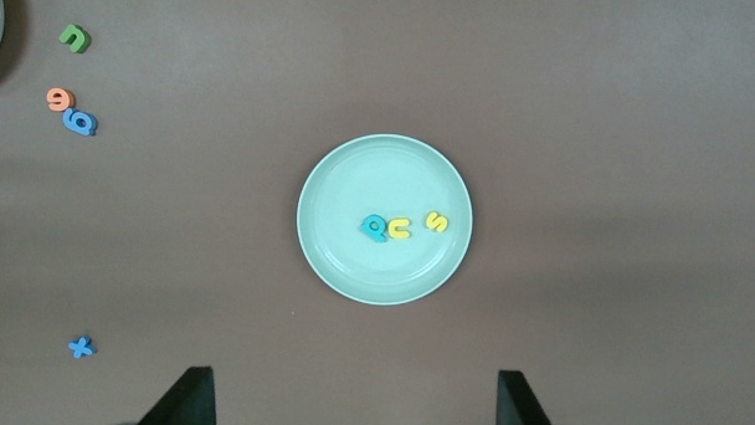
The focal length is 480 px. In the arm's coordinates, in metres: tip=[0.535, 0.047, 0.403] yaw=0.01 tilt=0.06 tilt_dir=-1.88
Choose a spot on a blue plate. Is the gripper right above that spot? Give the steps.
Blue plate: pixel (390, 178)
Going straight down, the gripper lands at: (384, 199)
Gap right in the picture ≈ 0.007 m
Gap up in the picture ≈ 0.024 m
Picture right, in the arm's axes = (cos(yaw), sin(yaw)) = (cos(0.01), sin(0.01)) = (1.000, 0.010)
Picture up, in the arm's axes = (-sin(yaw), cos(yaw)) = (-0.010, 1.000)
Move = gap right × picture right + gap up × picture up = 0.007 × (1.000, 0.010) + 0.024 × (-0.010, 1.000) = (0.007, 0.024) m
Target = tip + move = (0.535, 0.047) + (0.007, 0.024) = (0.542, 0.071) m
Distance to move = √(0.007² + 0.024²) = 0.025 m
Lined up (within 0.02 m)? 0.025 ≥ 0.02, so no
